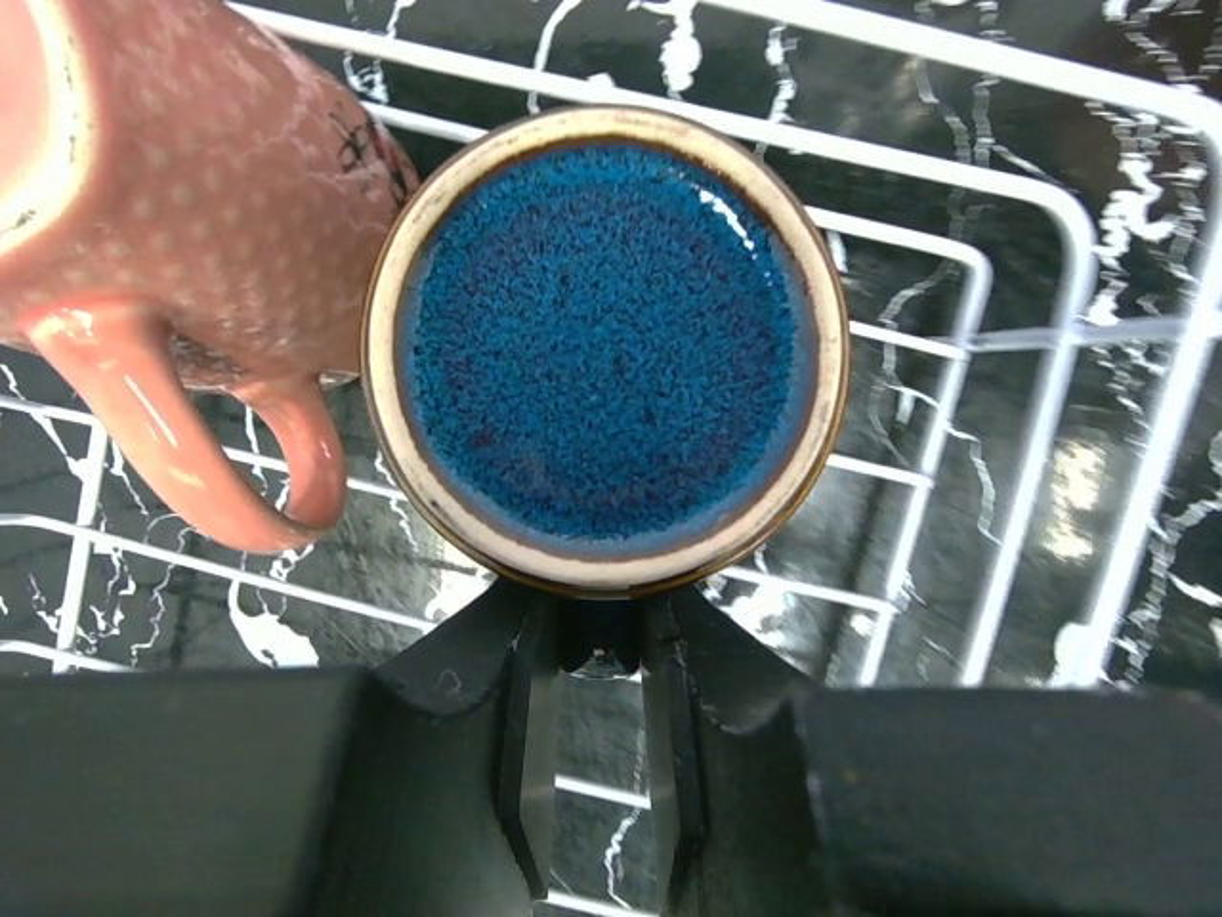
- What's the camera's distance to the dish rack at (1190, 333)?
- 10.6 cm
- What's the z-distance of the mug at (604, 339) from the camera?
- 9.5 cm
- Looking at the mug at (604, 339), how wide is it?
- 6.0 cm
